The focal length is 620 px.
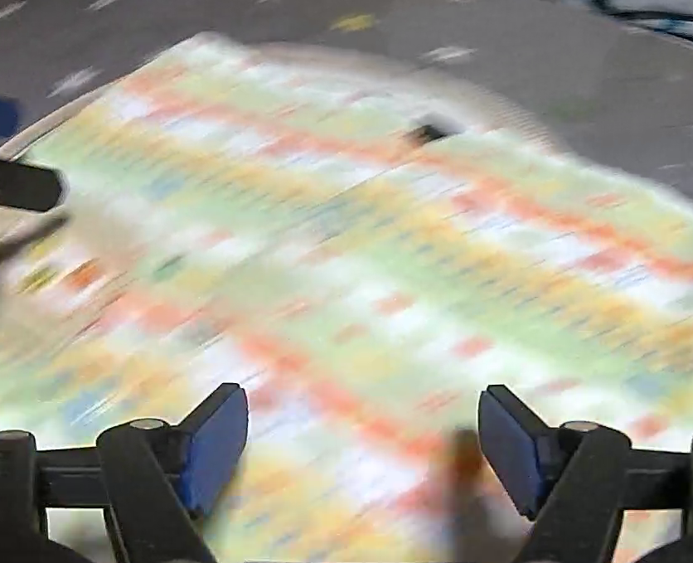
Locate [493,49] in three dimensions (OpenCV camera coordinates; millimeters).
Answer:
(95, -149, 370)

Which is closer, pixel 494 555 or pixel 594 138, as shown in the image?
pixel 494 555

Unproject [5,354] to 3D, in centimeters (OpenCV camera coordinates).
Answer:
(-12.5, 2.8, 20.1)

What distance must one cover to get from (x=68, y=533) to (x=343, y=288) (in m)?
0.130

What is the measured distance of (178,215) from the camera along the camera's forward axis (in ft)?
0.840

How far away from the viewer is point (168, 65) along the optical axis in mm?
348

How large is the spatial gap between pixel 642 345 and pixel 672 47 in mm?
308

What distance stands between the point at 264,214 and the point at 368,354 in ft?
0.272

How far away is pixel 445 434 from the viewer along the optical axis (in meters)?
0.186

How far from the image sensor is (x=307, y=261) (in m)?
0.238

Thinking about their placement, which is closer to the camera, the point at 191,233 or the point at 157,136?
the point at 191,233

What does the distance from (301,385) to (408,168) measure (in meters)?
0.124

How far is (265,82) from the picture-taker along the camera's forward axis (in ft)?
1.098

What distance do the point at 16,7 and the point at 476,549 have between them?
0.520 m

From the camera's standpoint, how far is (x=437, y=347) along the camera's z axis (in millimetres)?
212

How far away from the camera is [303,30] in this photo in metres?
0.383

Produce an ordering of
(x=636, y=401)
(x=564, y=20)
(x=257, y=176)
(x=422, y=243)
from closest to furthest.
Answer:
(x=636, y=401) < (x=422, y=243) < (x=257, y=176) < (x=564, y=20)

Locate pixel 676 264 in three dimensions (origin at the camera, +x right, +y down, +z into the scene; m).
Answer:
(0.134, -0.005, 0.227)

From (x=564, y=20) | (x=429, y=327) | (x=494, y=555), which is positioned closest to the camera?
(x=494, y=555)

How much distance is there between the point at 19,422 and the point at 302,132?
191mm

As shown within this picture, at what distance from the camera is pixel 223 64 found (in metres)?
0.348

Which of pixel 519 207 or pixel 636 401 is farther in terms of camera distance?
pixel 519 207

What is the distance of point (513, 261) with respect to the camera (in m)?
0.240
